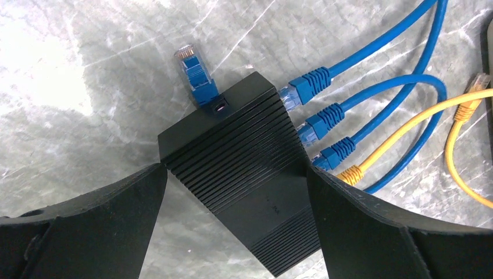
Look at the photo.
The actual length of the loose blue plug is close to 3 cm.
Between the switch located at 244,169 and the loose blue plug located at 193,72, the distance is 6 cm.
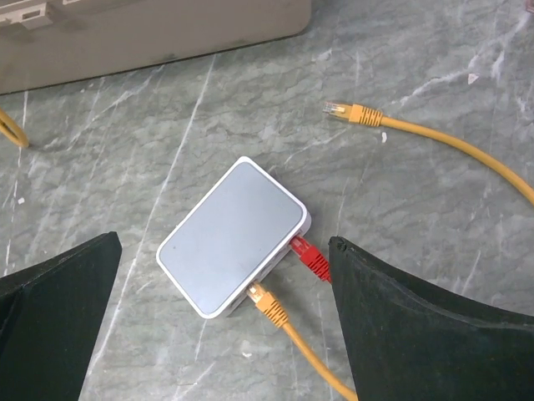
The actual length of the small white box is close to 10 cm.
Between the red plug located at 310,255 and the yellow plug located at 269,305, the distance is 4 cm.
